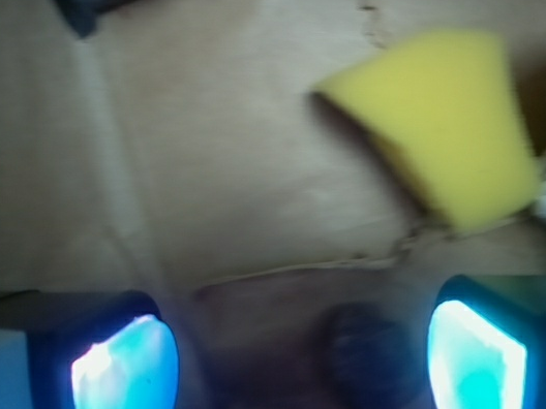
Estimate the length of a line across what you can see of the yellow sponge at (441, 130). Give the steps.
Real span ~ 5.5 cm
Opposite edges: (397, 43), (490, 226)
Span in the image = sqrt((490 - 397)**2 + (226 - 43)**2) = 205 px
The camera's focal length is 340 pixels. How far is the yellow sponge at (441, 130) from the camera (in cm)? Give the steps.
Depth = focal length * real span / span in the image = 340 * 5.5 / 205 = 9.1 cm
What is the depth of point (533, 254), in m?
0.115
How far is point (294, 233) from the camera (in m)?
0.121
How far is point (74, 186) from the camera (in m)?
0.115
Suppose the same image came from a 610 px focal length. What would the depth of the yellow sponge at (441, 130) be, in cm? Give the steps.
Depth = focal length * real span / span in the image = 610 * 5.5 / 205 = 16.4 cm
